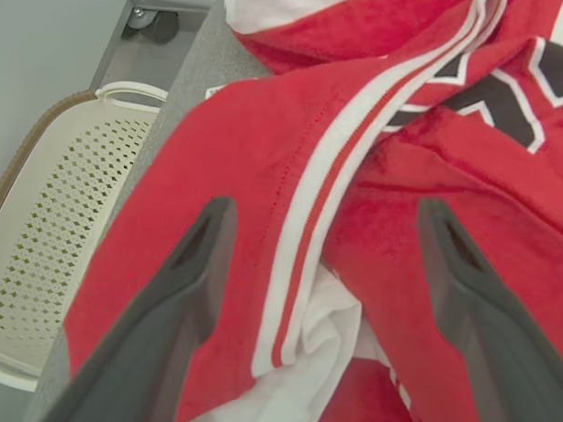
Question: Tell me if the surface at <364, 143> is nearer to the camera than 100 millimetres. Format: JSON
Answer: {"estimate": false}

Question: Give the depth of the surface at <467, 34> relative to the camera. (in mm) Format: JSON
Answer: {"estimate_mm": 138}

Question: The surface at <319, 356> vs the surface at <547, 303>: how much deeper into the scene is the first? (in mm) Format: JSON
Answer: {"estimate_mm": 29}

